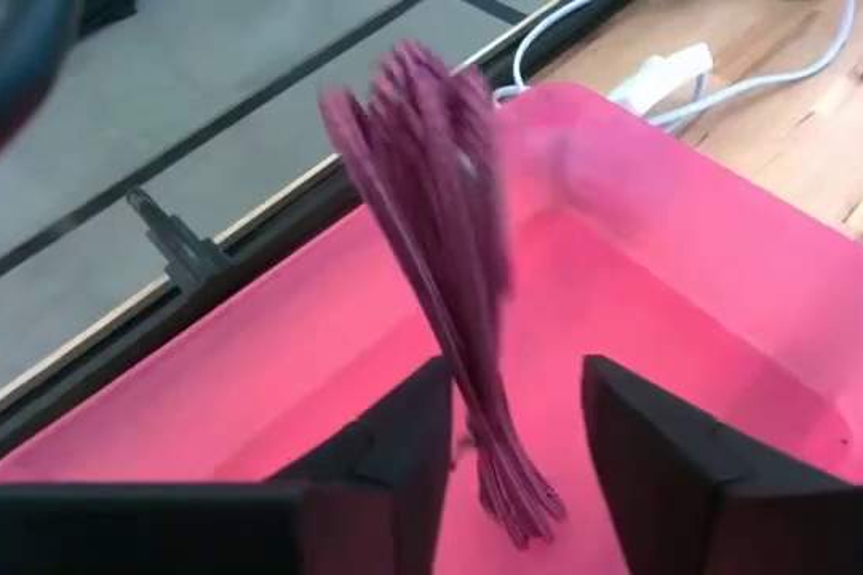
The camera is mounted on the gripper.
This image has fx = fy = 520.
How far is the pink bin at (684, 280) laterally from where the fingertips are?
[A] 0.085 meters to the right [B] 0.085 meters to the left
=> [A] 0.085 meters to the right
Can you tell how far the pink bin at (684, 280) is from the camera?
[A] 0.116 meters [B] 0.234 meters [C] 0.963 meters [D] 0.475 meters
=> [B] 0.234 meters
